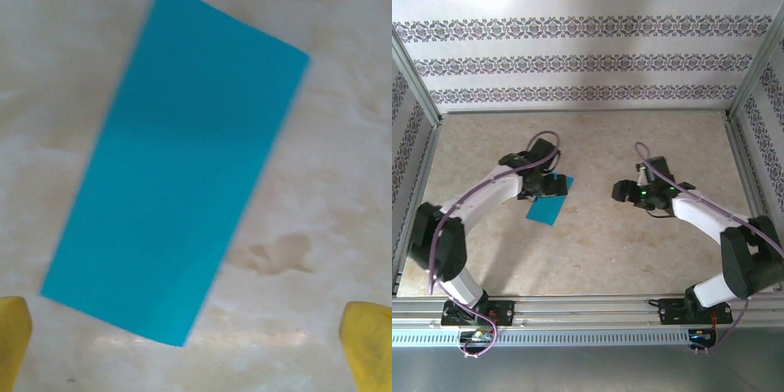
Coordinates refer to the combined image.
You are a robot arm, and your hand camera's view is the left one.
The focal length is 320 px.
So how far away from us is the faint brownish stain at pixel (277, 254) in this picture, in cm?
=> 20.8 centimeters.
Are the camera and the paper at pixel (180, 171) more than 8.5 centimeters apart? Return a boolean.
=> True
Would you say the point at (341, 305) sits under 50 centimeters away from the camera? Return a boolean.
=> True
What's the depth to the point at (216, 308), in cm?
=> 20.6 centimeters.
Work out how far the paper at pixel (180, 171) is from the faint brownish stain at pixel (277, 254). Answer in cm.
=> 8.2 centimeters.
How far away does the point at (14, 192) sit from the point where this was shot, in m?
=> 0.182 meters.
